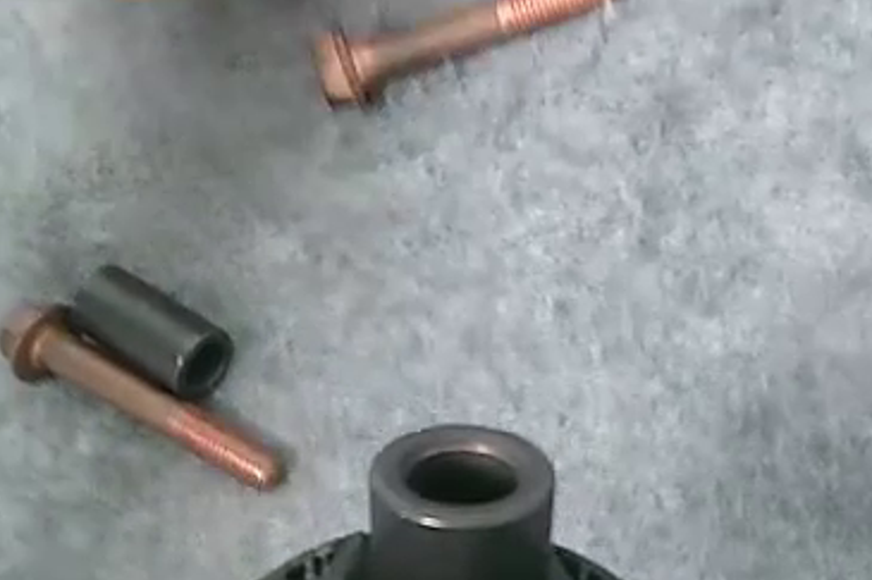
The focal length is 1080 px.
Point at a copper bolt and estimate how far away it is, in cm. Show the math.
Pixel: (37, 344)
Edges: (2, 325), (282, 465)
Apparent size = sqrt((282 - 2)^2 + (465 - 325)^2) = 313 px
Real size: about 7.4 cm
Distance = focal length * real size / apparent size = 1080 * 7.4 / 313 = 25.5 cm
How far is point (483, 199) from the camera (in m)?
0.252
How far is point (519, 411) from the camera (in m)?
0.234
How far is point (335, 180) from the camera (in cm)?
26.2
